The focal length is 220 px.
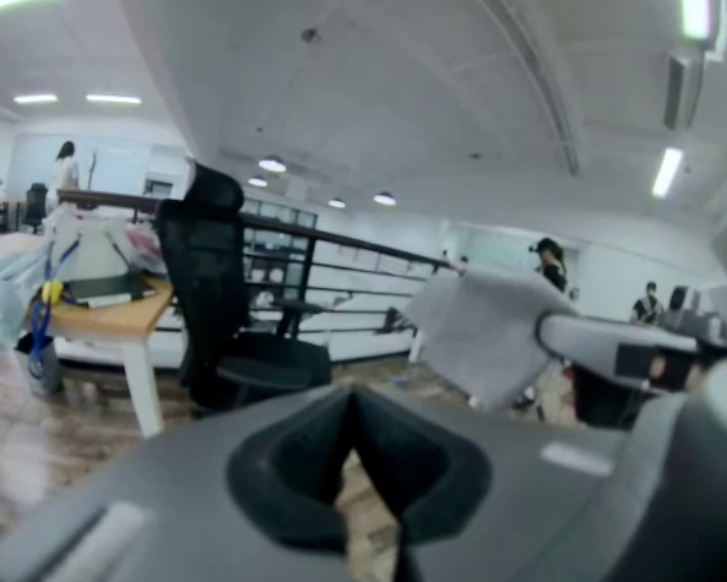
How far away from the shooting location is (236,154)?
437.1 cm

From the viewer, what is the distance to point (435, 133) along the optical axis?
3.511 m

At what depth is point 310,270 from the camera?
147.6 cm

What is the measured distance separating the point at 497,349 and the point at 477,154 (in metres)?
5.120

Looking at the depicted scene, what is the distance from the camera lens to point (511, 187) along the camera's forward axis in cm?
412.1

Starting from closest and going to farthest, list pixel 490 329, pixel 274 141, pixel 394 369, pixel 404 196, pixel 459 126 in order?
pixel 490 329, pixel 394 369, pixel 459 126, pixel 274 141, pixel 404 196

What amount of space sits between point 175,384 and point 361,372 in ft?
4.250

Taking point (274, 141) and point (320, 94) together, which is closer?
point (320, 94)

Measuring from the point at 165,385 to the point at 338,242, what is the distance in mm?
1396

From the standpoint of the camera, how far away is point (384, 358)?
199.7 cm

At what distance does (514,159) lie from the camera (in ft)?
12.382

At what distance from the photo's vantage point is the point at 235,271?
83.1 centimetres

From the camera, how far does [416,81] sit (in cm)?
236.8

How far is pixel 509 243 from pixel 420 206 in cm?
274.5

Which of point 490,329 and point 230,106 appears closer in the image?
point 490,329

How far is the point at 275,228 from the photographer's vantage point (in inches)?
47.38

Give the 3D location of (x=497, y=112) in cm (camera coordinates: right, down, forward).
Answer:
(225.1, -288.4, 263.2)

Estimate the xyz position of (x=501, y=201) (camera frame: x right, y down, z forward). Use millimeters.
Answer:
(3261, -2041, 4430)

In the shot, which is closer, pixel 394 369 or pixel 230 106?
pixel 394 369

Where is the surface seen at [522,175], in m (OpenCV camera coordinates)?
(3.518, -2.468, 3.865)

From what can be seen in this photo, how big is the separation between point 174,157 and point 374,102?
4.409 meters

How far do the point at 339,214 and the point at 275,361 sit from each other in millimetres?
6717

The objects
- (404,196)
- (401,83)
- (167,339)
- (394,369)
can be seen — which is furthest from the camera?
(404,196)
